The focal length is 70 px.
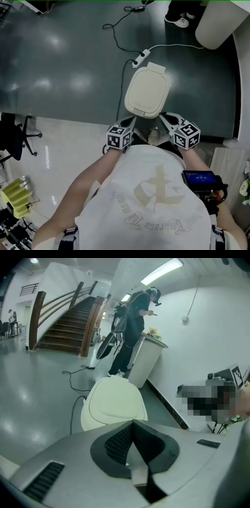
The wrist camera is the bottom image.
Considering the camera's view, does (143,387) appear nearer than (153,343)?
No

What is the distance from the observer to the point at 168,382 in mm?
1018

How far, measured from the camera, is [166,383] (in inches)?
41.44

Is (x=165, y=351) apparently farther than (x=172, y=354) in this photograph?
Yes

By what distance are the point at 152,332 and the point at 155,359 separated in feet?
2.286

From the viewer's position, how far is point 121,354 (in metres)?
0.994

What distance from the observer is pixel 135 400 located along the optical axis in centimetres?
29.2

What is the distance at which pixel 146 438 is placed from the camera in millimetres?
70

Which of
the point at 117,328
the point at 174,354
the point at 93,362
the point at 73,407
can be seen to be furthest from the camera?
the point at 93,362

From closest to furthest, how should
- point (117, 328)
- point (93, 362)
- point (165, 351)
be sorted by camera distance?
point (117, 328)
point (165, 351)
point (93, 362)

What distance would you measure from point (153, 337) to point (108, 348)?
0.741m

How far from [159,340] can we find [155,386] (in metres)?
0.776

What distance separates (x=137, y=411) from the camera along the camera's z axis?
9.63 inches

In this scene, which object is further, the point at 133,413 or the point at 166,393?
the point at 166,393

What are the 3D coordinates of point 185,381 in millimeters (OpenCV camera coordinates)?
(779, -22, 770)

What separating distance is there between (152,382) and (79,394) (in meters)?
1.178

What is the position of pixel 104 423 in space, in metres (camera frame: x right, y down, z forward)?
(-0.054, 0.103, 0.176)

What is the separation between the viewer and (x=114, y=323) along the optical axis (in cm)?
80.3

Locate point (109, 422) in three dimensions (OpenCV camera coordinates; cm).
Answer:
(-4.2, 10.4, 18.0)

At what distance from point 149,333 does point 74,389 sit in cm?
129.2

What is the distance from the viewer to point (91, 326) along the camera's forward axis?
3.981 ft

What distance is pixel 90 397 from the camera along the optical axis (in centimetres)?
23.5

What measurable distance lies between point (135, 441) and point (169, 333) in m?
1.520
